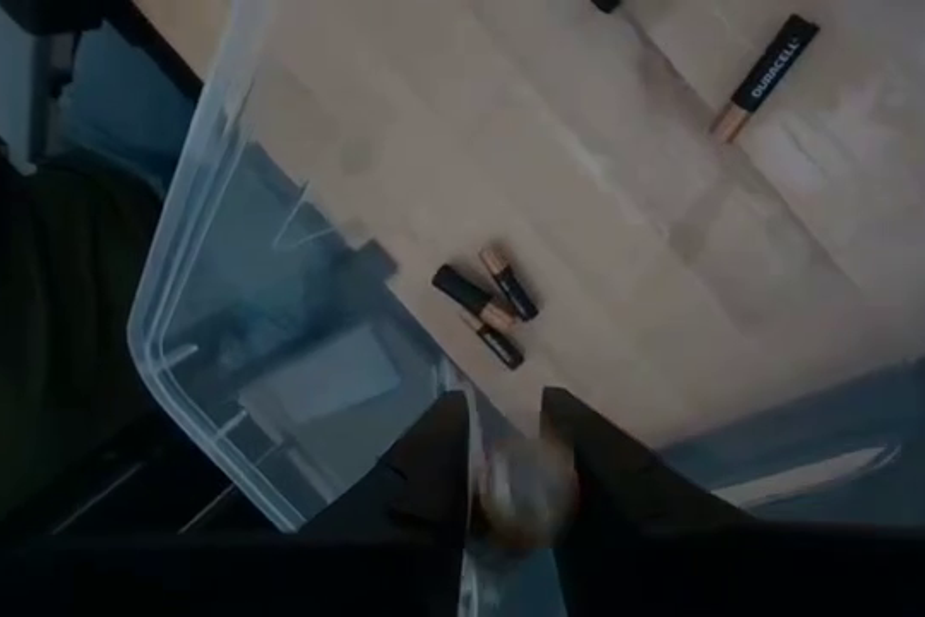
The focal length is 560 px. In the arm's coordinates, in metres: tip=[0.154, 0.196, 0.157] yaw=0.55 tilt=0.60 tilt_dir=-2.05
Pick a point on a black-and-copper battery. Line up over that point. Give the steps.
Black-and-copper battery: at (492, 256)
Where the gripper would land: (674, 145)
Offset right in the image ~ -0.071 m
Offset up in the image ~ -0.068 m
Image right, in the arm's axes = (cos(yaw), sin(yaw)) = (cos(0.55), sin(0.55)) = (0.853, 0.523)
Image up, in the arm's axes = (-sin(yaw), cos(yaw)) = (-0.523, 0.853)
Move = offset right * image right + offset up * image up = -0.071 * (0.853, 0.523) + (-0.068) * (-0.523, 0.853) = (-0.025, -0.095) m
Target = tip + move = (0.154, 0.196) + (-0.025, -0.095) = (0.129, 0.101) m
Length of the move = sqrt((-0.025)**2 + (-0.095)**2) = 0.098 m
Lined up already (within 0.02 m)? 0.098 >= 0.02, so no
